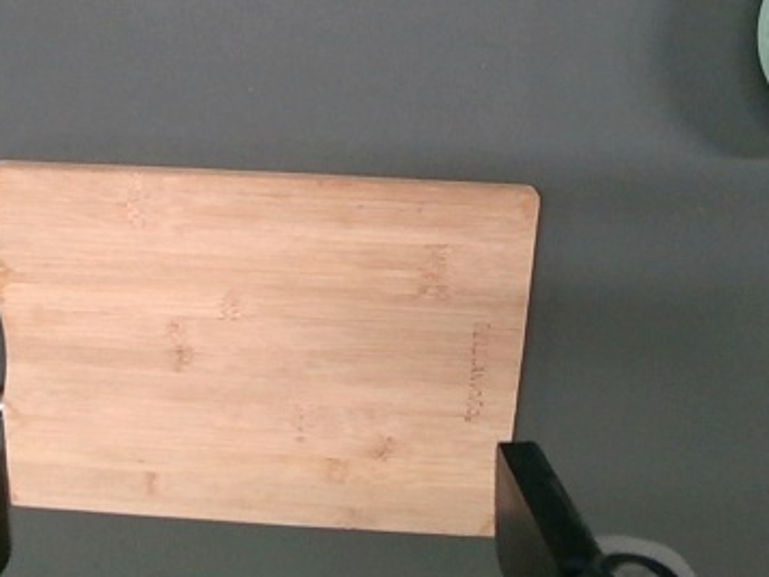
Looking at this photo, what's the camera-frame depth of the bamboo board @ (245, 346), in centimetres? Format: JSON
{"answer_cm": 52.4}
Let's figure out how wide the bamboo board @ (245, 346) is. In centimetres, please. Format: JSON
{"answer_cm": 32.4}
